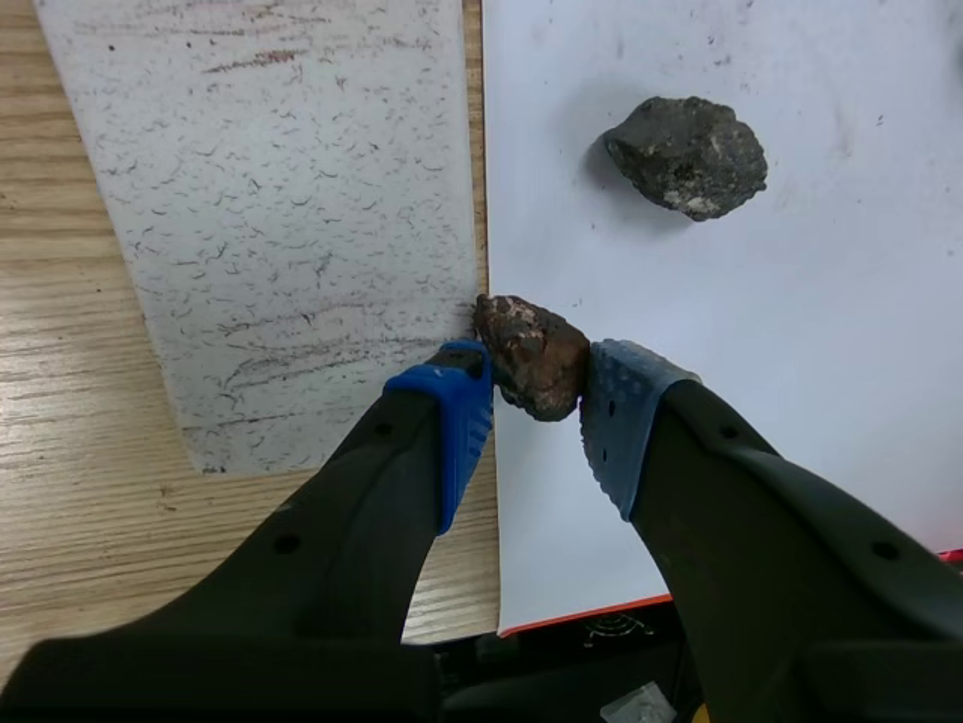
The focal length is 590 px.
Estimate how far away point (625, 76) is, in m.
0.110
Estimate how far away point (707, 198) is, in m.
0.108
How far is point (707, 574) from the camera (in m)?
0.098
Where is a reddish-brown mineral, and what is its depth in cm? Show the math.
Pixel: (539, 353)
Edges: (480, 336), (584, 384)
Size in pixels = √((584 − 480)² + (384 − 336)²) = 115 px
Actual size ≈ 2.6 cm
Distance from the camera = focal length × actual size ÷ size in pixels = 590 × 2.6 ÷ 115 = 13.3 cm
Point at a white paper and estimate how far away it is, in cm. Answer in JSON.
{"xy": [810, 305], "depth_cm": 14.1}
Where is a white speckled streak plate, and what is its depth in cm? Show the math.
Pixel: (279, 143)
Edges: (119, 238), (470, 218)
Size in pixels = √((470 − 119)² + (238 − 218)²) = 352 px
Actual size ≈ 5.9 cm
Distance from the camera = focal length × actual size ÷ size in pixels = 590 × 5.9 ÷ 352 = 9.9 cm
